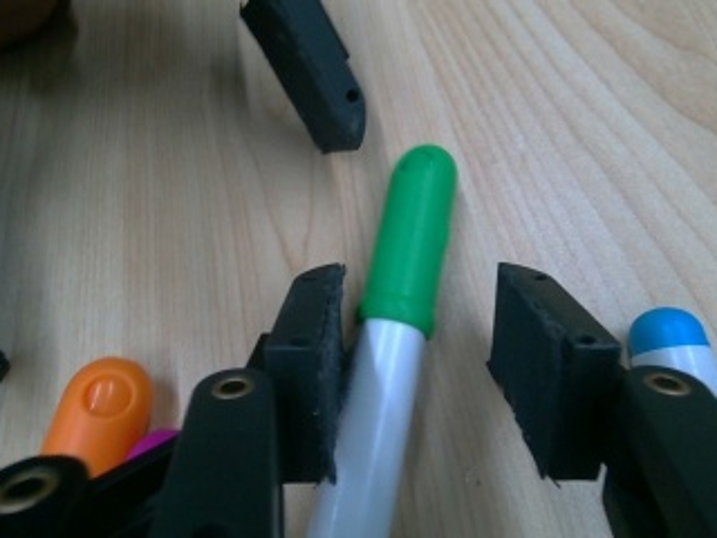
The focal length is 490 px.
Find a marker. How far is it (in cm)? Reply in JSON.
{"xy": [352, 509], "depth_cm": 8.5}
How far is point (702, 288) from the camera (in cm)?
11.6
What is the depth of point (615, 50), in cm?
14.9
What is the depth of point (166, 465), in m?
0.061
